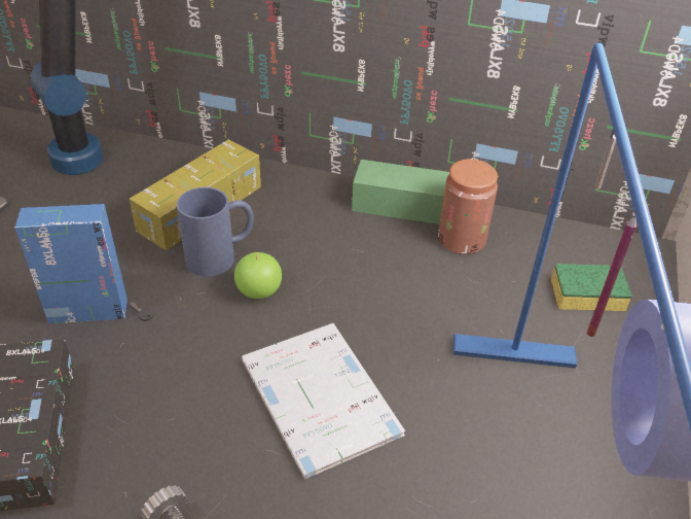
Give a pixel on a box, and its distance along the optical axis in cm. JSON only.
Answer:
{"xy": [399, 192], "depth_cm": 116.3}

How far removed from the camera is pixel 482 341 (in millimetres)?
998

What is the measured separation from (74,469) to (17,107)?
1.03 m

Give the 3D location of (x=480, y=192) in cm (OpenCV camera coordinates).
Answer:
(19.0, -9.5, 105.8)

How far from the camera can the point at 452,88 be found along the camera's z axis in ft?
4.27

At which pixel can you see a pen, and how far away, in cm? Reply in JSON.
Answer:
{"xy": [612, 276], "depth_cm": 57.3}

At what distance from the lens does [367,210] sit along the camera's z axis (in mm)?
1201

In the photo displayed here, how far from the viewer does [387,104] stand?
1362 mm

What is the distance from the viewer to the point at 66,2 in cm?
109.6

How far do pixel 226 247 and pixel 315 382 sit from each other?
252mm

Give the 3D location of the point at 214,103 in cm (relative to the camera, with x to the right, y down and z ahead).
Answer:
(-25.5, -30.3, 147.1)

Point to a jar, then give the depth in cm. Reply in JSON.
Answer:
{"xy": [467, 206], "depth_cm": 107.2}

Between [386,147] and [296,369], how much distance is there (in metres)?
0.60

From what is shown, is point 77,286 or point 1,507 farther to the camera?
point 77,286

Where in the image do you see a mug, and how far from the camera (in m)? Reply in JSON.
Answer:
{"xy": [209, 232], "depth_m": 1.035}

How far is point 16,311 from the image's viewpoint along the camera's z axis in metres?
1.03

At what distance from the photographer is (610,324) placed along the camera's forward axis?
1042 millimetres

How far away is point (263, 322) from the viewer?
1.03 metres

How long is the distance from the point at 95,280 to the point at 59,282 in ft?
0.15

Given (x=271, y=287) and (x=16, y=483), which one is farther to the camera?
(x=271, y=287)
